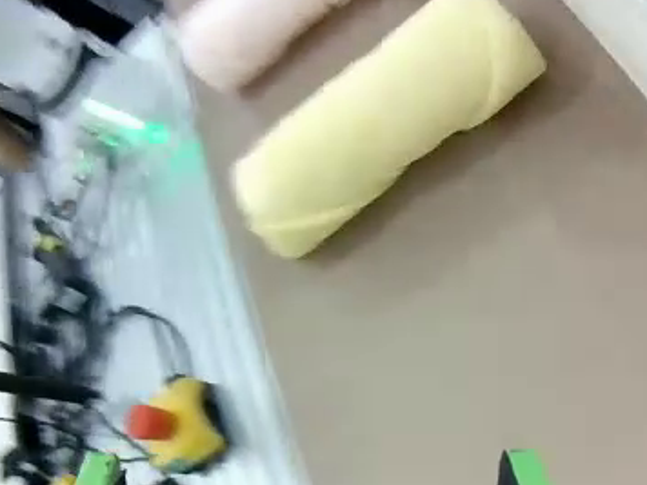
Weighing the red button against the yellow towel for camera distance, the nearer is the yellow towel.
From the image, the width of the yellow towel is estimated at 7.3 centimeters.
